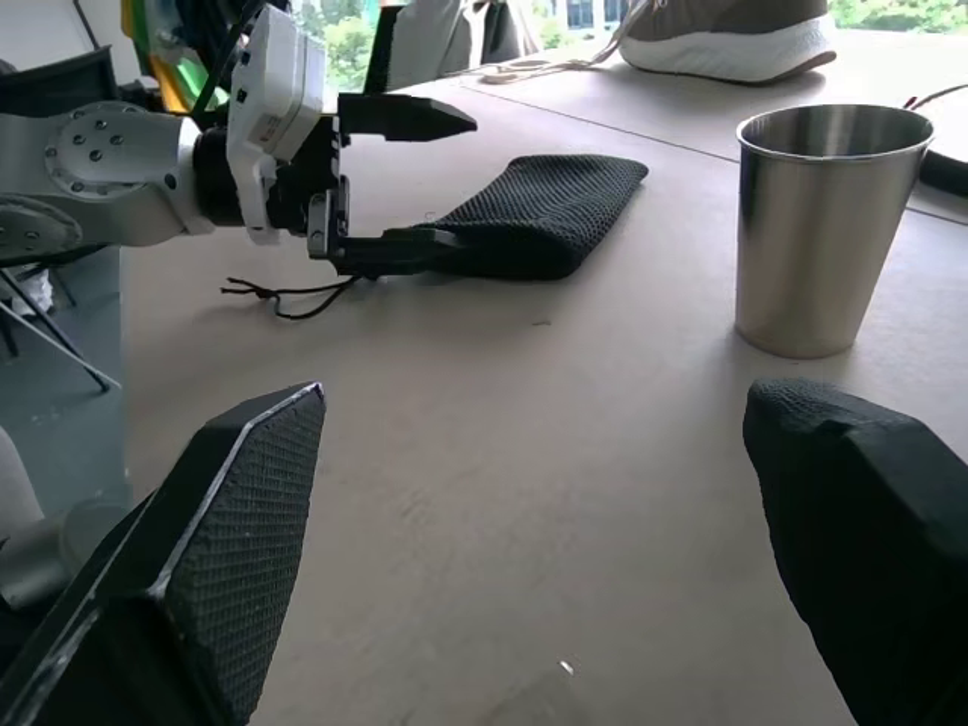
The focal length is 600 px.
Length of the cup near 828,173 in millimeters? Approximately 100 mm.
